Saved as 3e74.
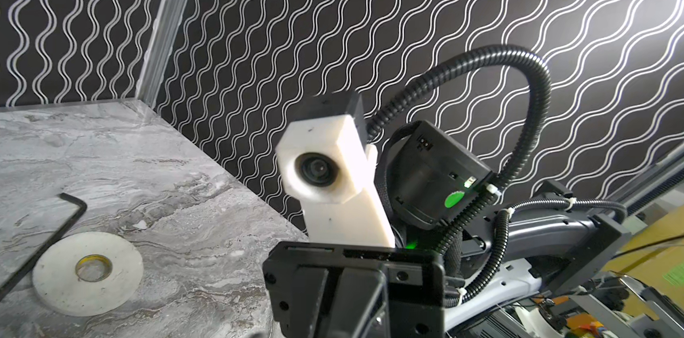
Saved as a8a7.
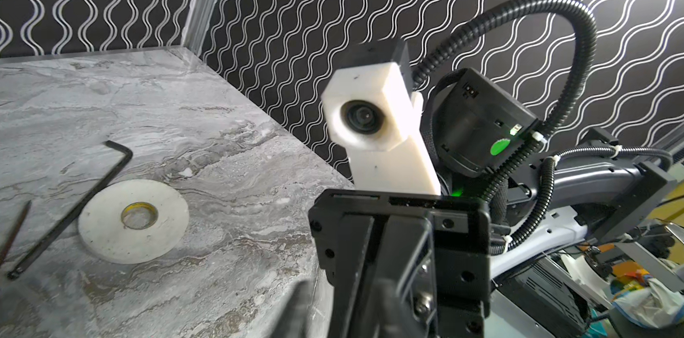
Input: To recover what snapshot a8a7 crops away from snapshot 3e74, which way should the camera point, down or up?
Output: up
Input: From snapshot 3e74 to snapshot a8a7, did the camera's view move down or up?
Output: down
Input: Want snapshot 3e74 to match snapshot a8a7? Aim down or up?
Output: down
